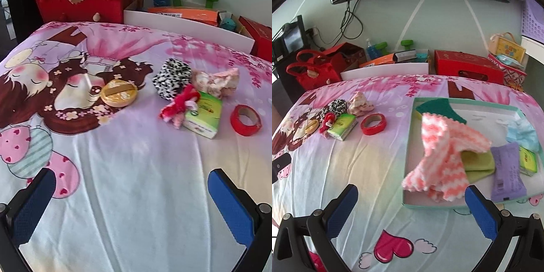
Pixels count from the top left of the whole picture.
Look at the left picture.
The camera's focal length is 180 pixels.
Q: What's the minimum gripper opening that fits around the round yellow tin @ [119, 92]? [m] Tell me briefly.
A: In reality, the round yellow tin @ [119, 92] is 0.051 metres wide.
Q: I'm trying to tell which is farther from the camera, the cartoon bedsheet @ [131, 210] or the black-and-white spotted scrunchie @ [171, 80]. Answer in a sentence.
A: Of the cartoon bedsheet @ [131, 210] and the black-and-white spotted scrunchie @ [171, 80], the one farther from the camera is the black-and-white spotted scrunchie.
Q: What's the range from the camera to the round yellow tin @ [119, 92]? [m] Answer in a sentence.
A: In camera coordinates, the round yellow tin @ [119, 92] has a depth of 0.252 metres.
